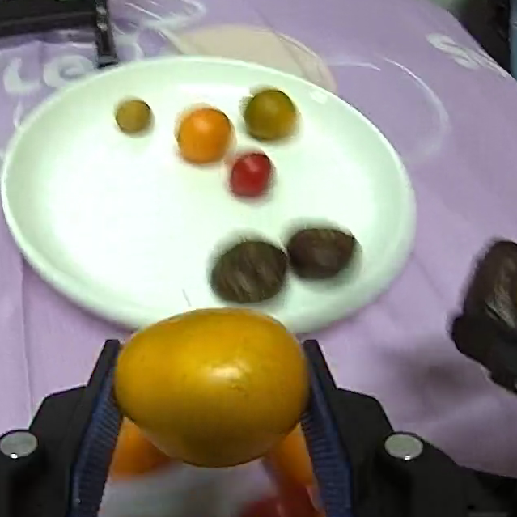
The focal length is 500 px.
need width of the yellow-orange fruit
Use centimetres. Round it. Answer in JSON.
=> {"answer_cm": 4}
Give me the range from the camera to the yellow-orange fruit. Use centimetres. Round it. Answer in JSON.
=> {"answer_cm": 9}
